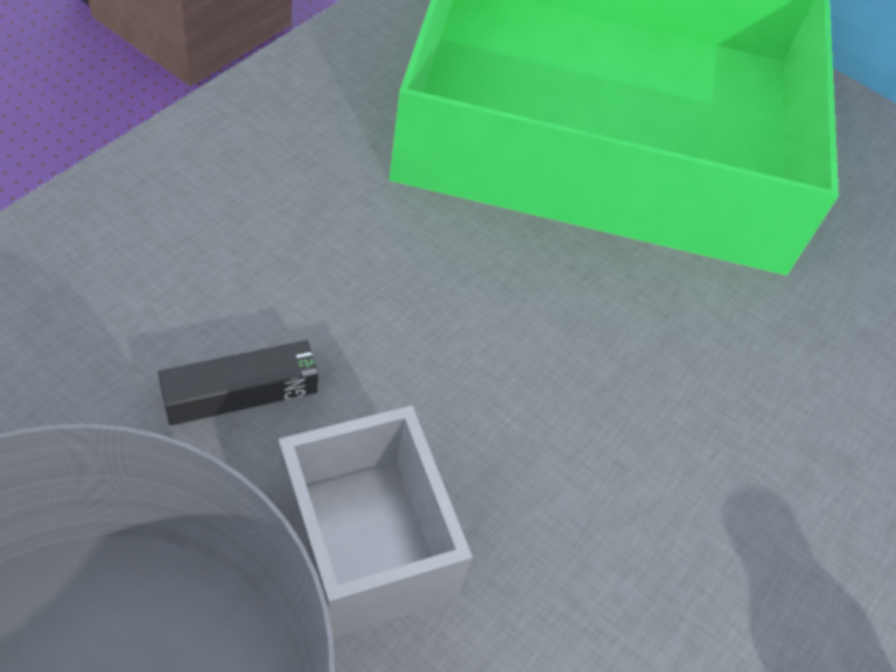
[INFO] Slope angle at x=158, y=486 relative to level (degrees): 87
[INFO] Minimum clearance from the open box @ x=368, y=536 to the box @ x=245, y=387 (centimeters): 5
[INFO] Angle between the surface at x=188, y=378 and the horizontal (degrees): 0
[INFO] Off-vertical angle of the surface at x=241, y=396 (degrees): 1
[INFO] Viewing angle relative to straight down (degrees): 36
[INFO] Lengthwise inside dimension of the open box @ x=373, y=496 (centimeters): 7
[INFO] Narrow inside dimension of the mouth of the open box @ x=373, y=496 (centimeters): 5
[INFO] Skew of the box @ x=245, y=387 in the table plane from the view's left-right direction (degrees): 19
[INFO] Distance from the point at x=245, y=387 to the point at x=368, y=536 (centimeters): 10
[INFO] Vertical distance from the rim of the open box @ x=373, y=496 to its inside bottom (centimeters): 4
